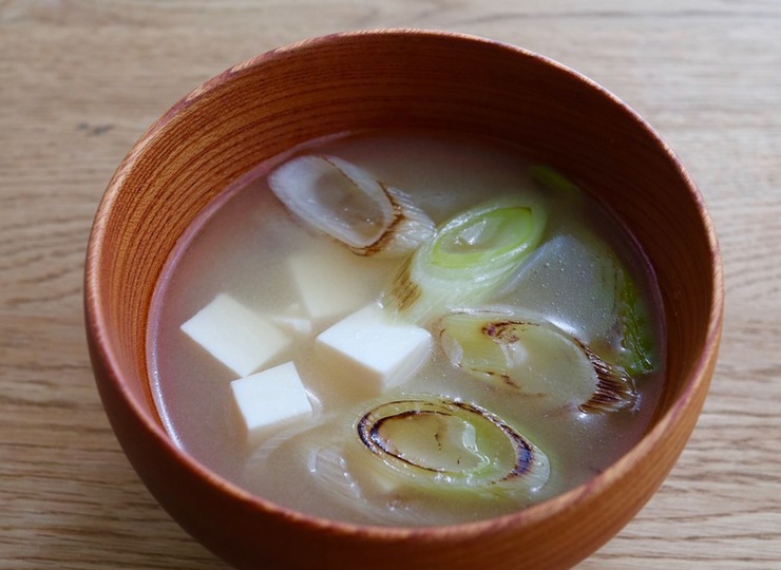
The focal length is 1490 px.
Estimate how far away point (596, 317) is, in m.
0.298
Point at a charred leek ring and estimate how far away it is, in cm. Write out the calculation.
Location: (451, 445)
Edge pixels: (358, 422), (548, 471)
Span in the image = sqrt((548 - 358)^2 + (471 - 422)^2) = 196 px
True span: about 3.6 cm
Distance = focal length * true span / span in the image = 1490 * 3.6 / 196 = 27.4 cm
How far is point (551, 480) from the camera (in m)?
0.272
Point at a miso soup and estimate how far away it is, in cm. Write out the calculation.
Location: (405, 334)
Edge pixels: (152, 329), (663, 334)
Span in the image = sqrt((663 - 152)^2 + (334 - 329)^2) = 511 px
True span: about 10.1 cm
Distance = focal length * true span / span in the image = 1490 * 10.1 / 511 = 29.5 cm
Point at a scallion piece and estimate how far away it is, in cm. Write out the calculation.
Location: (535, 361)
Edge pixels: (438, 323), (636, 397)
Span in the image = sqrt((636 - 438)^2 + (397 - 323)^2) = 211 px
True span: about 4.1 cm
Distance = focal length * true span / span in the image = 1490 * 4.1 / 211 = 29.0 cm
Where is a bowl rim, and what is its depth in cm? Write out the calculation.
Location: (375, 529)
Edge pixels: (84, 265), (707, 365)
Span in the image = sqrt((707 - 84)^2 + (365 - 265)^2) = 631 px
True span: about 10.5 cm
Distance = focal length * true span / span in the image = 1490 * 10.5 / 631 = 24.8 cm
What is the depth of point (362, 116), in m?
0.328
